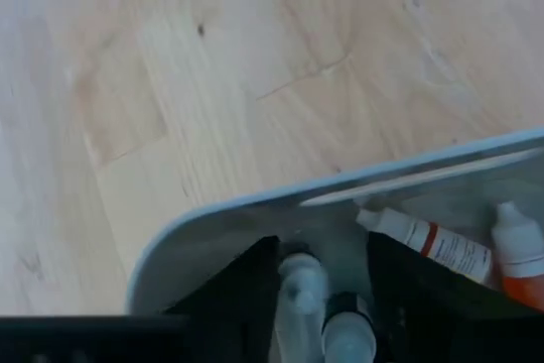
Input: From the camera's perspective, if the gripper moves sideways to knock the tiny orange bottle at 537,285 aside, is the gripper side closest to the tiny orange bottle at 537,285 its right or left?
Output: Right.
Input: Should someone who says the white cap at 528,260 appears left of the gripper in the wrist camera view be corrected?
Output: Yes.
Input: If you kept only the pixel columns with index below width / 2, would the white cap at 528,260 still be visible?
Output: No.
